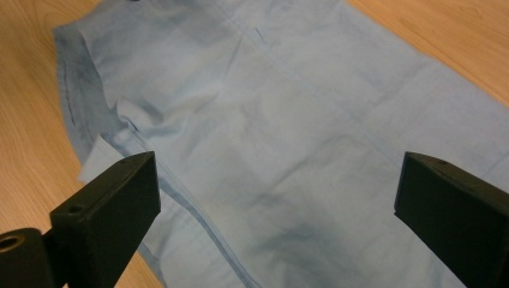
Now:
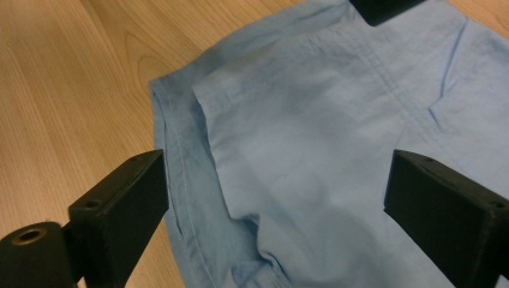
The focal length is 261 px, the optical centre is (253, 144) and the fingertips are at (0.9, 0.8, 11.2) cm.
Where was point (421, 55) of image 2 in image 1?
out of view
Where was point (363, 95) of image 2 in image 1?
[208, 22]
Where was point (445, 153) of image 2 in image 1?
[267, 56]
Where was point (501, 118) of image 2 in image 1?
[309, 32]
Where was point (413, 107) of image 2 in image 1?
[245, 28]
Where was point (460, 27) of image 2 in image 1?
out of view
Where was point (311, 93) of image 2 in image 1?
[169, 23]
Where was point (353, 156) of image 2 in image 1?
[201, 63]
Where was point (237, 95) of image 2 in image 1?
[108, 25]
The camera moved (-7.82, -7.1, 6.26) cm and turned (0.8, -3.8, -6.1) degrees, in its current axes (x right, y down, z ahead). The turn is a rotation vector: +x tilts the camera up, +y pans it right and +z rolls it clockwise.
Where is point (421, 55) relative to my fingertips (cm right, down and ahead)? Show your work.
Match in image 1: out of view, so can't triangulate
Depth by eye ≈ 16.0 cm
Right of the camera = (x - centre x) × depth / focal length = (421 - 253) × 16.0 / 261 = 10.3 cm
Down from the camera = (y - centre y) × depth / focal length = (55 - 144) × 16.0 / 261 = -5.5 cm
Offset = (right, down, depth) - fingertips = (10.3, -5.5, 16.0) - (0.9, 0.8, 11.2) = (9.4, -6.3, 4.8) cm
Between the fingers? no
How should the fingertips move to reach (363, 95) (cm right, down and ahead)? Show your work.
Match in image 1: (208, 22)
Lens distortion: small
Corrected for the turn = (208, 22) rotated by (-0.8, 3.8, 6.1) degrees = (239, 24)
Parallax in x = 239 - 363 = -124 px
Pixels from centre = 239 - 253 = -14 px
Depth = (focal length × move right - pixels from centre × move ahead) / parallax = (261 × (-7.82) - (-14) × 6.26) / (-124) = (-2041.02 - (-87.64)) / (-124) = -1953.38 / (-124) = 15.8 cm
Right of the camera = (x - centre x) × depth / focal length = (363 - 253) × 15.8 / 261 = 6.7 cm
Down from the camera = (y - centre y) × depth / focal length = (95 - 144) × 15.8 / 261 = -3.0 cm
Offset = (right, down, depth) - fingertips = (6.7, -3.0, 15.8) - (0.9, 0.8, 11.2) = (5.8, -3.8, 4.6) cm
Between the fingers? no
